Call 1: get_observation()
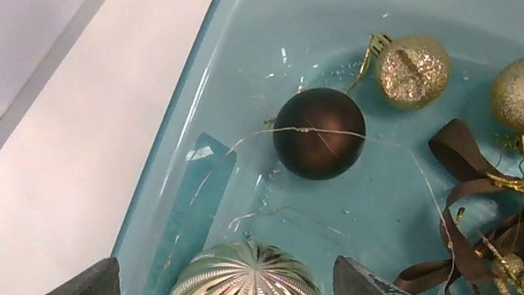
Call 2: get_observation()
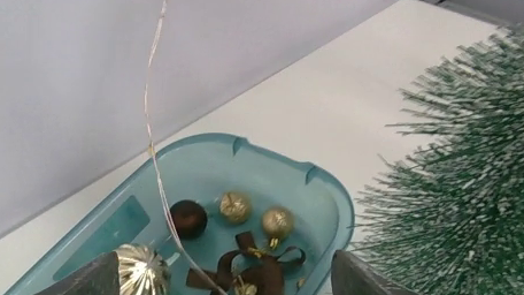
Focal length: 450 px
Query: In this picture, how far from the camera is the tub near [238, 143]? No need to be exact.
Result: About 20 inches.
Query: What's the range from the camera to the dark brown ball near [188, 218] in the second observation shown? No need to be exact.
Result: About 20 inches.
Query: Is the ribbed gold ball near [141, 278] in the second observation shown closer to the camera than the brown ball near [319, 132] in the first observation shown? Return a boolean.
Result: False
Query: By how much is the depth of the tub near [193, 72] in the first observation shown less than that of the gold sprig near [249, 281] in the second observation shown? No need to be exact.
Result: 11 inches.
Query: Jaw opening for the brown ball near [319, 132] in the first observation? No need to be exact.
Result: About 2 inches.
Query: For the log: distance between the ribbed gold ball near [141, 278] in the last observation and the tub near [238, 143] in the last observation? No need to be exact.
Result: About 7 inches.
